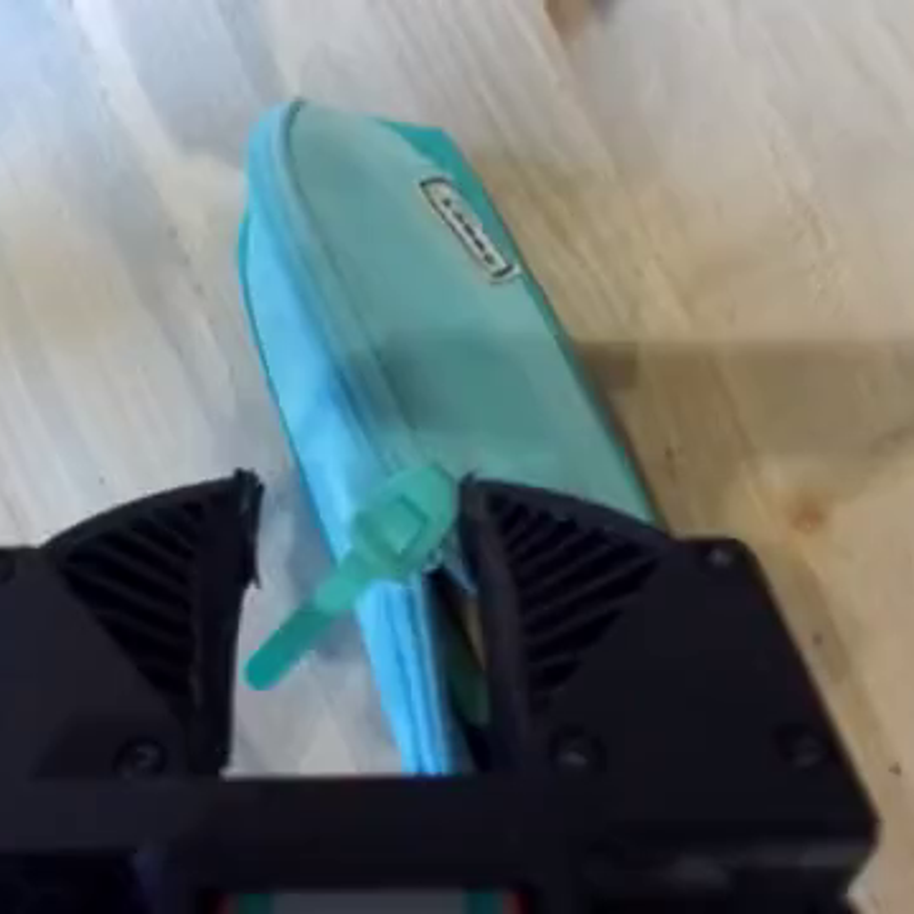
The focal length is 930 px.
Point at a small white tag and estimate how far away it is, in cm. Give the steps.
Position in the image: (445, 199)
Edge pixels: (429, 179), (506, 277)
Span in the image = √((506 - 429)² + (277 - 179)²) = 125 px
Real span ≈ 3.3 cm
Distance from the camera = focal length · real span / span in the image = 930 · 3.3 / 125 = 24.6 cm
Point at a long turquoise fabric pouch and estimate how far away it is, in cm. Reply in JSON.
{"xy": [427, 384], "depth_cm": 22.5}
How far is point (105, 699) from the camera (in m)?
0.124
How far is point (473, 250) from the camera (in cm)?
24.3
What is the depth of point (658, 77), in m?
0.279
